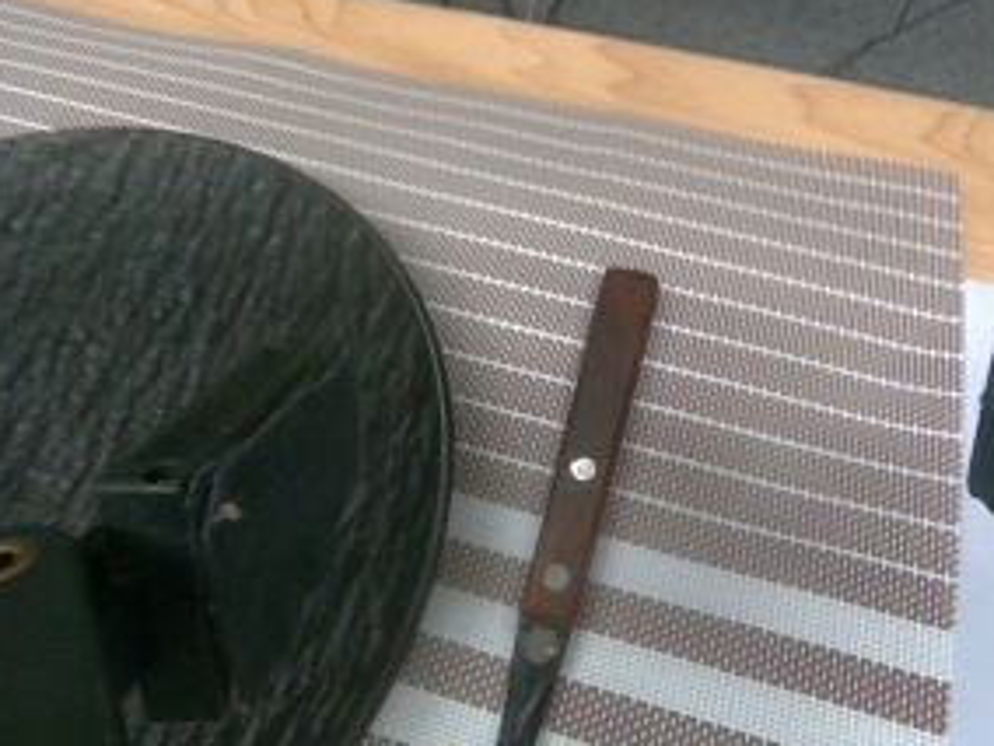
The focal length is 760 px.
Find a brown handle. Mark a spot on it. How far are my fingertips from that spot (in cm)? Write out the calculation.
Where the fingertips would meet: at (650, 369), depth ≈ 11.2 cm
Brown handle: at (631, 288), depth ≈ 21.4 cm
Ahead = object depth - fingertip depth = 21.4 - 11.2 = 10.2 cm
Right of the fingertips ≈ 0.3 cm
Down from the fingertips ≈ -1.7 cm
Straight-line distance = √(ahead² + right² + down²) = √(10.2² + 0.3² + (-1.7)²) = 10.3 cm
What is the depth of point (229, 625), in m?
0.065
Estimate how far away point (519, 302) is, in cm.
22.4
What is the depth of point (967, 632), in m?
0.179
